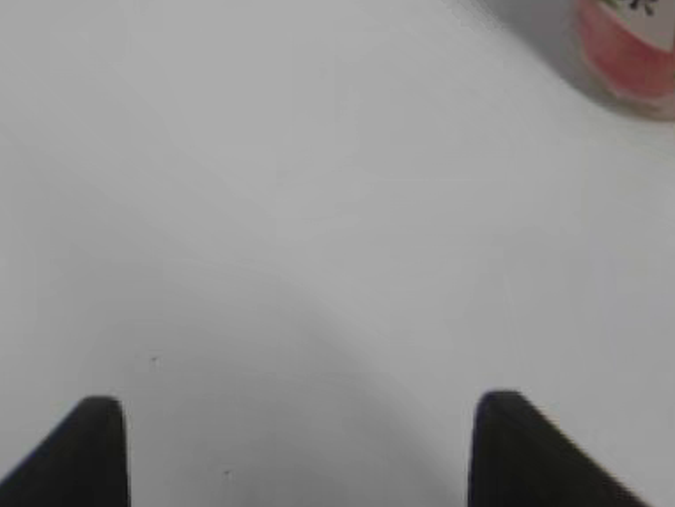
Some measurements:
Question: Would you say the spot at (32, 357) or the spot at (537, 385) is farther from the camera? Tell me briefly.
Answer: Probably the spot at (32, 357).

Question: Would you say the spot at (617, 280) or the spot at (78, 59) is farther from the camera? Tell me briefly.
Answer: Probably the spot at (78, 59).

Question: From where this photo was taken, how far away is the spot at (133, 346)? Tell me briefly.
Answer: Maybe 276 mm.

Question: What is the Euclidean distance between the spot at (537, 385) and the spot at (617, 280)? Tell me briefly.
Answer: 37 mm or so.

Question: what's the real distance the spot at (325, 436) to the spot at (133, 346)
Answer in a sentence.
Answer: It comes to 70 mm.

